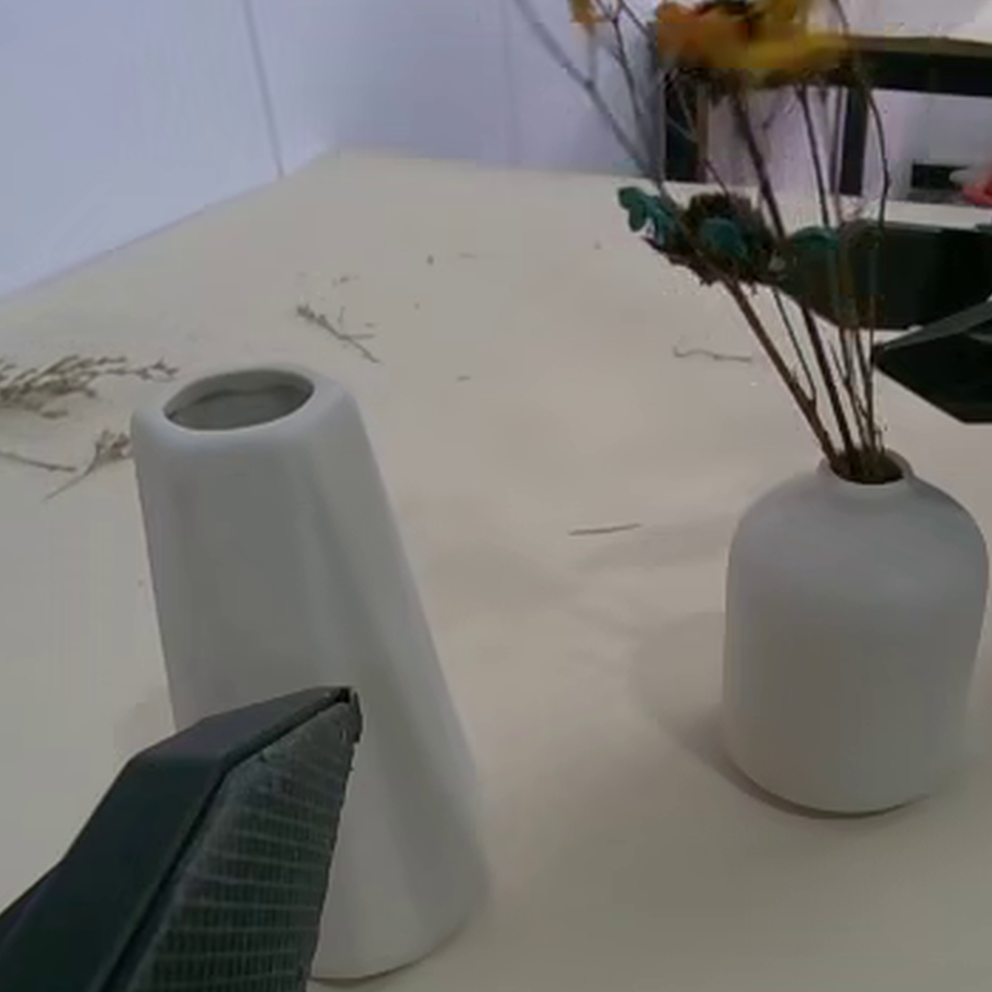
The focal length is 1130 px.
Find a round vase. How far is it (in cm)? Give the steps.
Location: (857, 579)
Edges: (728, 629), (980, 639)
Size in the image = sqrt((980 - 728)^2 + (639 - 629)^2) = 252 px
True size: about 6.7 cm
Distance from the camera = focal length * true size / size in the image = 1130 * 6.7 / 252 = 30.0 cm
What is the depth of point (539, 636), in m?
0.398
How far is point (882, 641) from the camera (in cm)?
28.1
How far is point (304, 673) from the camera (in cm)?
22.9
